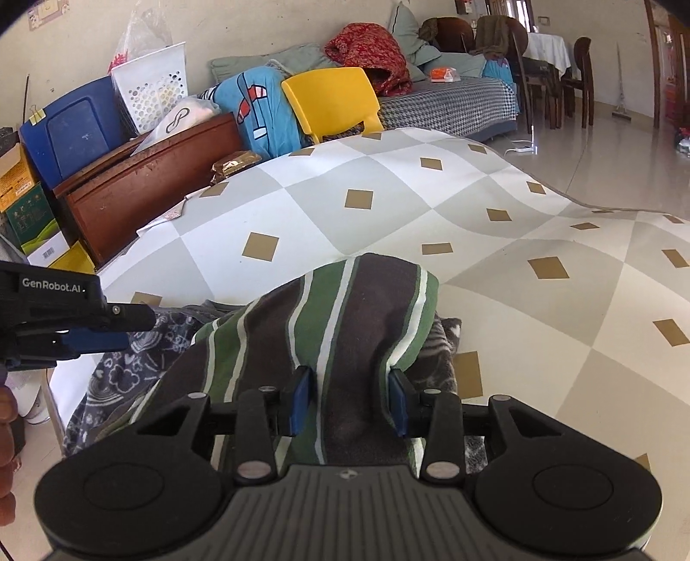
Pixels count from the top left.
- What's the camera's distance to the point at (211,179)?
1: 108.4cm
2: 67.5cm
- 2
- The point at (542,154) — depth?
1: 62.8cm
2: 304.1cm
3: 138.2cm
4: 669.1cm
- 3
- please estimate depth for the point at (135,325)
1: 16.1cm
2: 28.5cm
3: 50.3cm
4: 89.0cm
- 1
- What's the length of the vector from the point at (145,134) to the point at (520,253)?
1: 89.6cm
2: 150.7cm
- 1
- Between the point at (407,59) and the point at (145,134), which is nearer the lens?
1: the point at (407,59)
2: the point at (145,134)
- 2
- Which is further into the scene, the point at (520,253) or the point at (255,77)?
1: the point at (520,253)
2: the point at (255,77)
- 2
